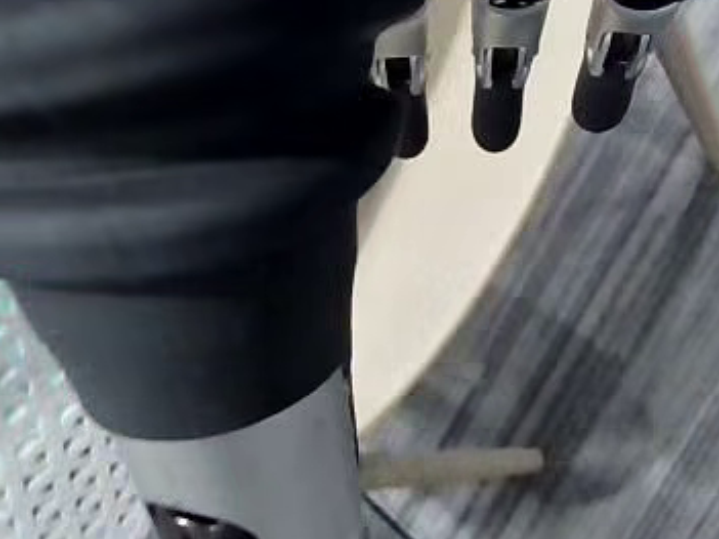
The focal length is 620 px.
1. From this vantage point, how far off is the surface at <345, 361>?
7.3 centimeters.
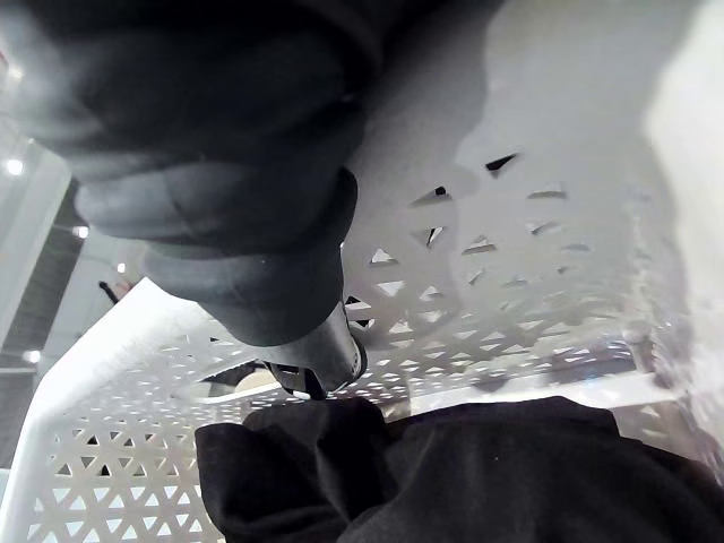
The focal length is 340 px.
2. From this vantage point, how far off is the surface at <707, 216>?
5.9 centimeters.
